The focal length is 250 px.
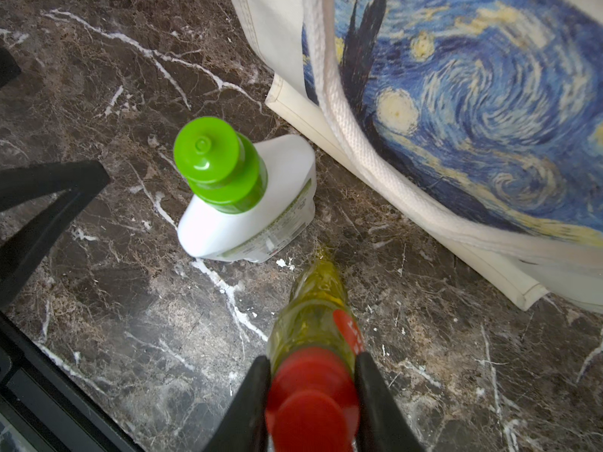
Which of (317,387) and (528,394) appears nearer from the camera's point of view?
(317,387)

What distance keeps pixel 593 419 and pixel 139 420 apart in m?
0.457

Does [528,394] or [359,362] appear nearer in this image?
[359,362]

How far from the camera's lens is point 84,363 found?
0.902ft

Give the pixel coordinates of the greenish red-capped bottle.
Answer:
(314,313)

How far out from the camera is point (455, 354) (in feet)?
0.840

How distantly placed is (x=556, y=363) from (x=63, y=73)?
0.639 meters

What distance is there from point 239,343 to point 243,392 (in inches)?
8.30

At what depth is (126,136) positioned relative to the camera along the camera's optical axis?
307 mm

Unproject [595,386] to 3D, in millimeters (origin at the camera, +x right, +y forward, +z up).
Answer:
(301, 245, -153)

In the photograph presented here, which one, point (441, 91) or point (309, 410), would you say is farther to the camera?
point (441, 91)

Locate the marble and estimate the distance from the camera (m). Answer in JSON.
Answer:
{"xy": [148, 344], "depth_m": 0.274}

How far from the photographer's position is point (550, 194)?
129 mm

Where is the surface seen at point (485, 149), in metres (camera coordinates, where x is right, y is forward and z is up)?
(0.103, 0.136, 0.040)

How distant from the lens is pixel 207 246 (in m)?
0.135

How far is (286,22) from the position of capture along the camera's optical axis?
16.4 centimetres

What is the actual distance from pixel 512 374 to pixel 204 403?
1.038 feet

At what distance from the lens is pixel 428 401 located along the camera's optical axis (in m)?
0.251

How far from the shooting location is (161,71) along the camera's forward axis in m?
0.317
